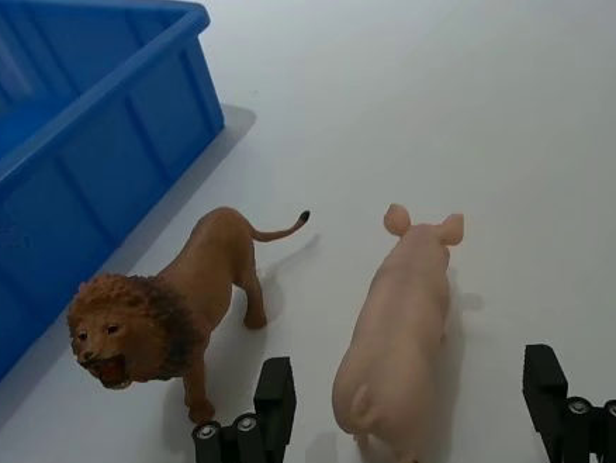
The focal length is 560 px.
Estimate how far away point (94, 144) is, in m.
0.244
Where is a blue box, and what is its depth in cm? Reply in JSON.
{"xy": [83, 106], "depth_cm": 23.5}
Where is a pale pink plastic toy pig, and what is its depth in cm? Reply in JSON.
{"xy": [384, 387], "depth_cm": 16.3}
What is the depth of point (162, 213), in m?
0.290
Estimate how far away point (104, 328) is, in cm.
15.6
